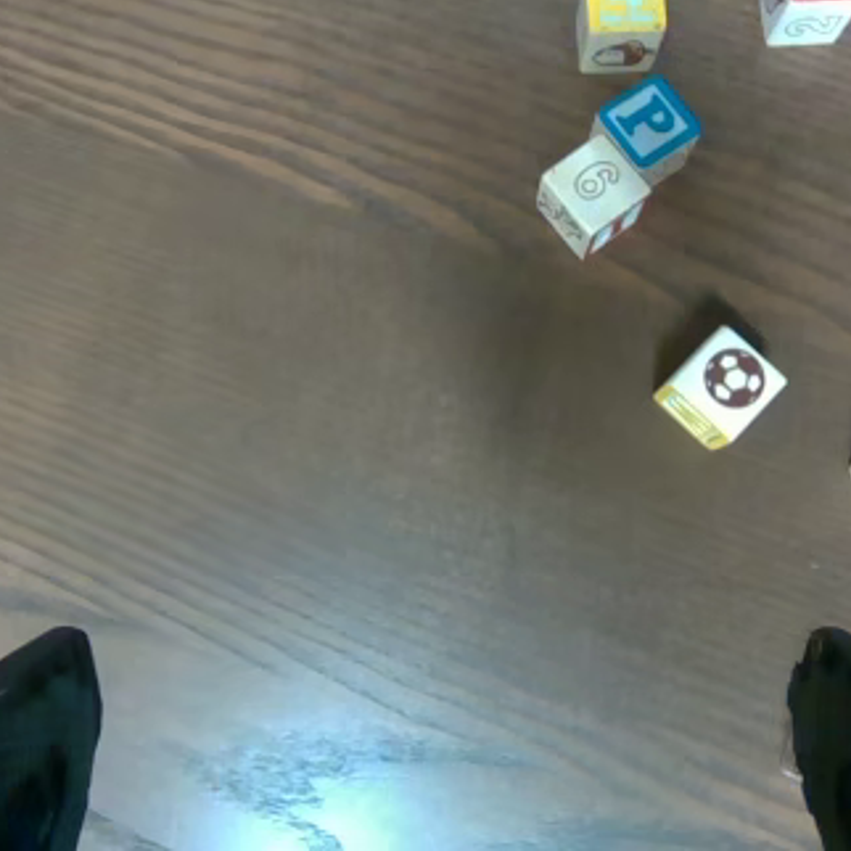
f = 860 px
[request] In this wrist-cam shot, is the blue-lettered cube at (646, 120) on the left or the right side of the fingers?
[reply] Should be right.
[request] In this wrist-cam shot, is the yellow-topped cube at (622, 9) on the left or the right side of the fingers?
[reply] Should be right.
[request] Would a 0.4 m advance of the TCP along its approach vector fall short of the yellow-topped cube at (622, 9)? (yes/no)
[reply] No
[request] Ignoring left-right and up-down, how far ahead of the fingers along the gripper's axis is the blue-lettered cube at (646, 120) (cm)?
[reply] Looks like 26.4 cm.
